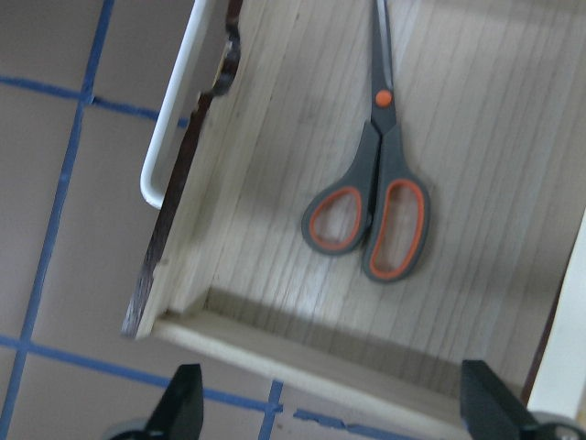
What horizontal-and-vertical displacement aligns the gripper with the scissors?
Right: 0.046 meters, then up: 0.077 meters
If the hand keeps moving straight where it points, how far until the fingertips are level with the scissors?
0.140 meters
